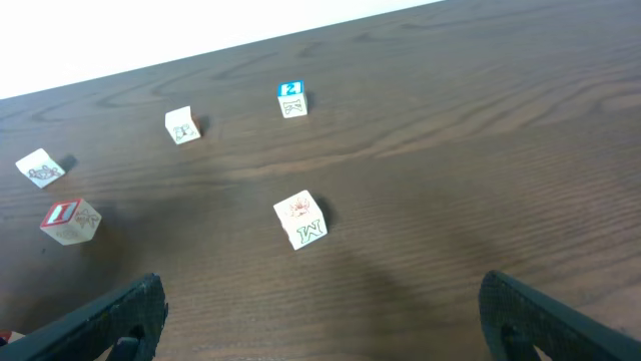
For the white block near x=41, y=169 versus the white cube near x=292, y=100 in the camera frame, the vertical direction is down.
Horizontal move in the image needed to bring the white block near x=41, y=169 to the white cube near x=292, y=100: right.
